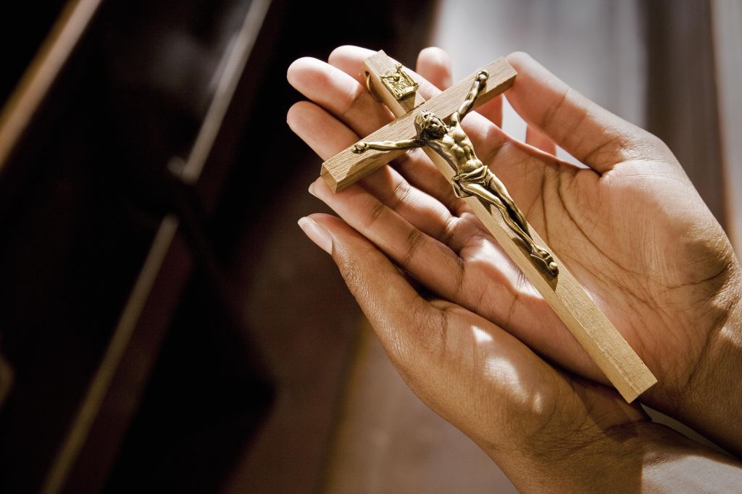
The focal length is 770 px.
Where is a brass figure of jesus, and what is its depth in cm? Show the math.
Pixel: (469, 168)
Endpoints: (419, 114), (557, 274)
Span in pixels = √((557 - 419)² + (274 - 114)²) = 211 px
Real span ≈ 8.3 cm
Depth = focal length × real span / span in pixels = 770 × 8.3 / 211 = 30.3 cm
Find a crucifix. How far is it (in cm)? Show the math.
Pixel: (485, 199)
Endpoints: (366, 60), (648, 387)
Span in pixels = √((648 - 366)² + (387 - 60)²) = 432 px
Real span ≈ 16.8 cm
Depth = focal length × real span / span in pixels = 770 × 16.8 / 432 = 29.9 cm
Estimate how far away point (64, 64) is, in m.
0.307
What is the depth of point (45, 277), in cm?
32.9
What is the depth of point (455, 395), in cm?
29.0
